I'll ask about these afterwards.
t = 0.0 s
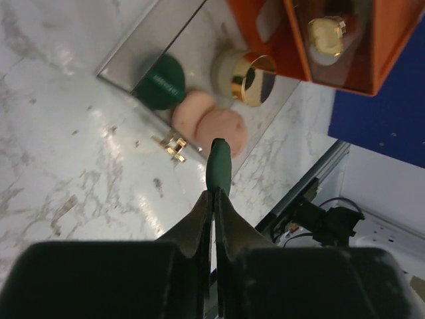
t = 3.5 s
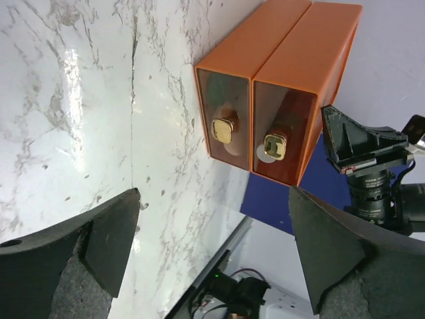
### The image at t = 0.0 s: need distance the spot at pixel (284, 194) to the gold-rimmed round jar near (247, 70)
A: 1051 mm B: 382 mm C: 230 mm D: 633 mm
B: 382 mm

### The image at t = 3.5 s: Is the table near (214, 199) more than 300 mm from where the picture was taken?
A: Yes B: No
A: Yes

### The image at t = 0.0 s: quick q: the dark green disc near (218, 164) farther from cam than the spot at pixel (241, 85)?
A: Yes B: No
B: No

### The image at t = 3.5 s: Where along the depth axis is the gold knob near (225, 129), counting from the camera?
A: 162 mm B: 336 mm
B: 336 mm

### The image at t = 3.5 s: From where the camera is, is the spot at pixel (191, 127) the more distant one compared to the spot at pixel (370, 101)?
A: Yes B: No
B: No

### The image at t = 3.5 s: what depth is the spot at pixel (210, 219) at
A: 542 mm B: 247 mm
A: 542 mm

